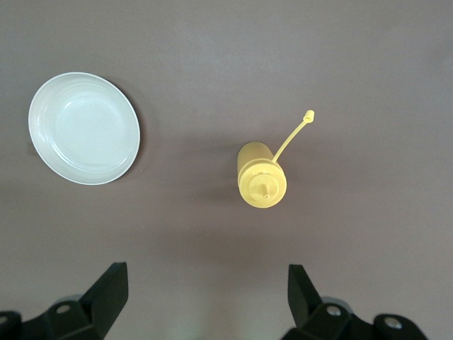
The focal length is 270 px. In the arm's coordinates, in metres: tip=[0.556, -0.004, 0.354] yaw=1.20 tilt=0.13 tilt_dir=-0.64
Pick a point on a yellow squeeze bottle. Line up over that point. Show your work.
Yellow squeeze bottle: at (262, 180)
Going straight down, the gripper lands at: (226, 157)
Gap right in the picture ≈ 0.050 m
Gap up in the picture ≈ 0.002 m
Picture right, in the arm's axes = (cos(yaw), sin(yaw)) = (cos(1.20), sin(1.20)) = (0.362, 0.932)
Picture up, in the arm's axes = (-sin(yaw), cos(yaw)) = (-0.932, 0.362)
Move = gap right * picture right + gap up * picture up = 0.050 * (0.362, 0.932) + 0.002 * (-0.932, 0.362) = (0.016, 0.047) m
Goal = tip + move = (0.556, -0.004) + (0.016, 0.047) = (0.572, 0.043) m
Distance to move = sqrt(0.016^2 + 0.047^2) = 0.050 m
Already lined up (within 0.02 m)? 0.050 >= 0.02, so no
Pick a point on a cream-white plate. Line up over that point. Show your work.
Cream-white plate: at (83, 127)
Going straight down, the gripper lands at: (226, 157)
Gap right in the picture ≈ -0.261 m
Gap up in the picture ≈ 0.059 m
Picture right, in the arm's axes = (cos(yaw), sin(yaw)) = (cos(1.20), sin(1.20)) = (0.362, 0.932)
Picture up, in the arm's axes = (-sin(yaw), cos(yaw)) = (-0.932, 0.362)
Move = gap right * picture right + gap up * picture up = -0.261 * (0.362, 0.932) + 0.059 * (-0.932, 0.362) = (-0.149, -0.222) m
Goal = tip + move = (0.556, -0.004) + (-0.149, -0.222) = (0.407, -0.226) m
Distance to move = sqrt((-0.149)^2 + (-0.222)^2) = 0.267 m
Already lined up (within 0.02 m)? 0.267 >= 0.02, so no
